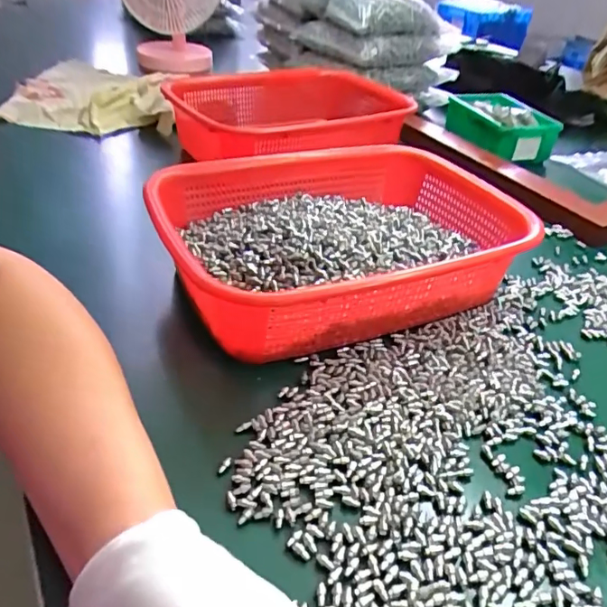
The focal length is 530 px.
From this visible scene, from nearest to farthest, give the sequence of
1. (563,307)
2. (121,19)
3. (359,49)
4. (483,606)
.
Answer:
(483,606) → (563,307) → (359,49) → (121,19)

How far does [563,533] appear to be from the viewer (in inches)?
10.93

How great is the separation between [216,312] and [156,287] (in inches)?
34.54

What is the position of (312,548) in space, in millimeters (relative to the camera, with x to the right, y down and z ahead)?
(5, 121, 260)

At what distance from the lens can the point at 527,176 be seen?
686 millimetres

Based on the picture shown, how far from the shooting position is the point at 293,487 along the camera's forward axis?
0.288 m

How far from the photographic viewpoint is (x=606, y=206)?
630mm

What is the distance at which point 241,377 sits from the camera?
14.40 inches

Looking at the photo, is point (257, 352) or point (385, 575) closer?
point (385, 575)

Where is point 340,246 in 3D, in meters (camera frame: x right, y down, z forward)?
(0.028, -0.044, 0.407)

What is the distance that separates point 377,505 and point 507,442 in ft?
0.331

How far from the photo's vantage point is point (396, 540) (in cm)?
26.7

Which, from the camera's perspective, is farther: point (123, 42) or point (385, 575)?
point (123, 42)

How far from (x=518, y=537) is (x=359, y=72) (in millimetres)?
723

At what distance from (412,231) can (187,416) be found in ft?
0.819

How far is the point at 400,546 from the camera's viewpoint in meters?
0.265

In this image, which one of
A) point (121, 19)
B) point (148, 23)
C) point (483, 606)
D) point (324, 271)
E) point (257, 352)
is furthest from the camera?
point (121, 19)

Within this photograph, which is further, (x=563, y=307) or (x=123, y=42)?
(x=123, y=42)

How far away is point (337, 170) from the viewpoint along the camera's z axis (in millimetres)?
521

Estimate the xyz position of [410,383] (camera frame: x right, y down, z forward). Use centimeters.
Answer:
(7.2, 5.4, 35.8)

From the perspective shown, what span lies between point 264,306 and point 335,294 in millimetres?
46

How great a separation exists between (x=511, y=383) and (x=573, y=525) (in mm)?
104

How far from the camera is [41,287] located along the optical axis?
0.296 meters
